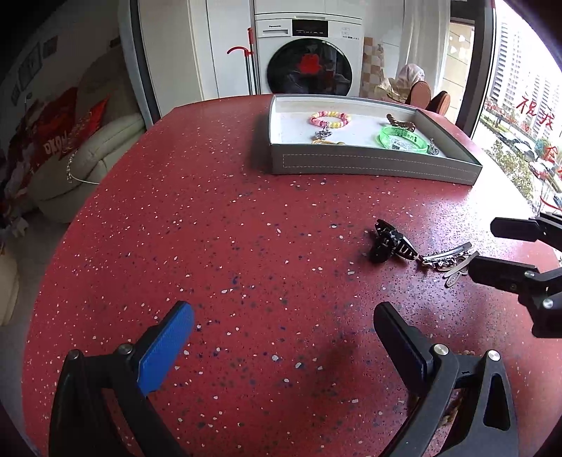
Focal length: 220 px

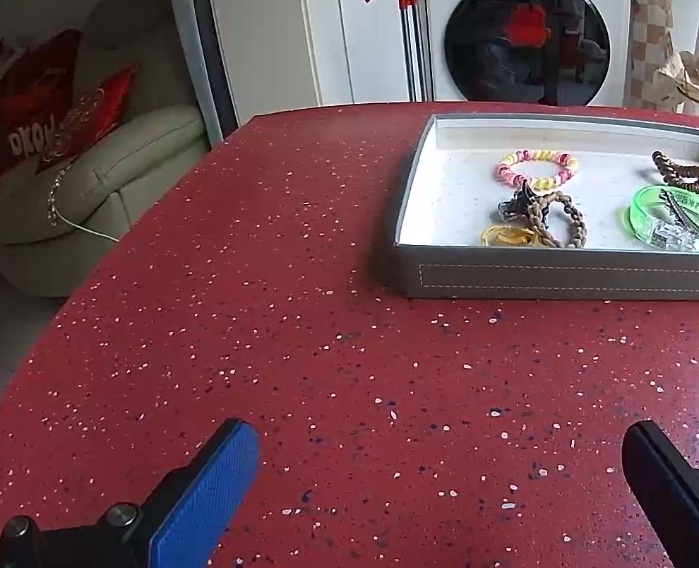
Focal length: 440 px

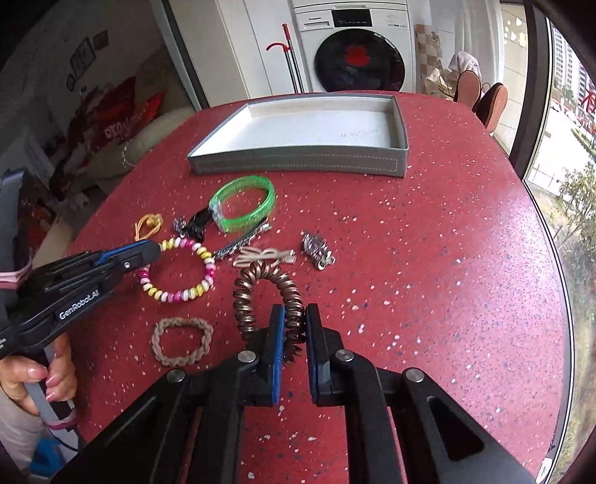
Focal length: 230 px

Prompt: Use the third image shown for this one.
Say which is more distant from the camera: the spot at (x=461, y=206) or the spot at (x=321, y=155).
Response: The more distant is the spot at (x=321, y=155).

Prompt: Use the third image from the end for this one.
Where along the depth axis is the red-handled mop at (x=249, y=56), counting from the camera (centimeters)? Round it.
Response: It's about 75 cm away.

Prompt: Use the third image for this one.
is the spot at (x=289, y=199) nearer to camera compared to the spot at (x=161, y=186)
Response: Yep

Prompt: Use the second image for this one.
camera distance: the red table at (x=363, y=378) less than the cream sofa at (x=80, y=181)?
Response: Yep

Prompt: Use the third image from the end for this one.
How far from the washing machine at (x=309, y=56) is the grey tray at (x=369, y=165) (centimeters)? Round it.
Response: 115 cm or so.

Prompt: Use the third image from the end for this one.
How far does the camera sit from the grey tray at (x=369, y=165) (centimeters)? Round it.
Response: Roughly 21 cm.

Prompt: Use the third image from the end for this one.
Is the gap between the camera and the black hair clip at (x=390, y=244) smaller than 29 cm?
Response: Yep

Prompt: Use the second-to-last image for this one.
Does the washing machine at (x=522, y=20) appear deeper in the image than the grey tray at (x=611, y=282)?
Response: Yep

